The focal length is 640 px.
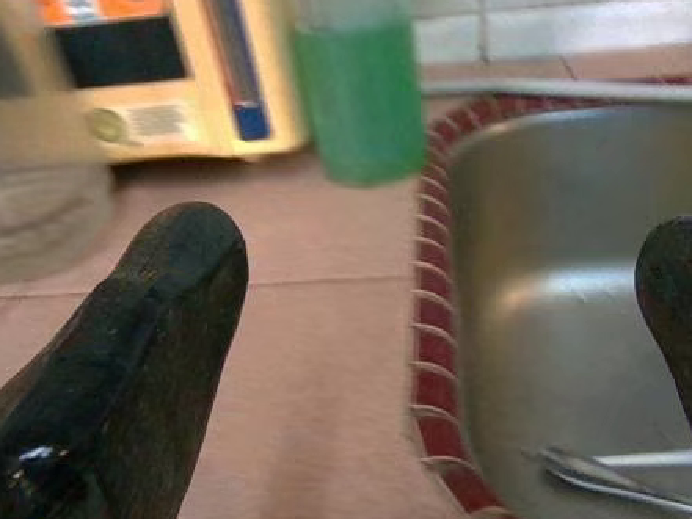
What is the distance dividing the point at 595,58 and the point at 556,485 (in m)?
0.291

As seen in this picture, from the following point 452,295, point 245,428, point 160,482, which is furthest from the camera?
point 452,295

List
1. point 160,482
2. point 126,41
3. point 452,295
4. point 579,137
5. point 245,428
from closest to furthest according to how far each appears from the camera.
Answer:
point 160,482 → point 245,428 → point 452,295 → point 126,41 → point 579,137

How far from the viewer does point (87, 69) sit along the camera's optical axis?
1.022 ft

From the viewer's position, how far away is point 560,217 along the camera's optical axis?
424 mm

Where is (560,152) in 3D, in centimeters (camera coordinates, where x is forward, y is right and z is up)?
(40.0, 14.1, 7.0)

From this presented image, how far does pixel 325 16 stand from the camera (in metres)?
0.277

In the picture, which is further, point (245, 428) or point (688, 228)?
point (245, 428)

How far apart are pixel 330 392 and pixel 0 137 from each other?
19.2 cm

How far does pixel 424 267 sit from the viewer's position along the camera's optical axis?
0.870ft

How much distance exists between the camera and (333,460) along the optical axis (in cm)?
19.2

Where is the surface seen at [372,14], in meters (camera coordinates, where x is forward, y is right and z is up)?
(0.277, 0.012, 0.110)

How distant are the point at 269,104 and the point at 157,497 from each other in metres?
0.260

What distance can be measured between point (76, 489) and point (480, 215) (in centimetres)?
34.8

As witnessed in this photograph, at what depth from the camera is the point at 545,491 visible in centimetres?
33.4

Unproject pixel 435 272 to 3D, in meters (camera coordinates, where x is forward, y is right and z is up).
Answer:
(0.265, 0.038, -0.005)

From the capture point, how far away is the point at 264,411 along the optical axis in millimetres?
212

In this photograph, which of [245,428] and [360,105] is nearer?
[245,428]

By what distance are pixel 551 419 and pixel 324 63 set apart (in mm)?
244

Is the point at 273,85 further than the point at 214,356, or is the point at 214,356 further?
the point at 273,85

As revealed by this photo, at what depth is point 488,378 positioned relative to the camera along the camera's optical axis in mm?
380

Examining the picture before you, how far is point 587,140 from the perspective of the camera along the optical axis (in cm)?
39.4

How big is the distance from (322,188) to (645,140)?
218mm
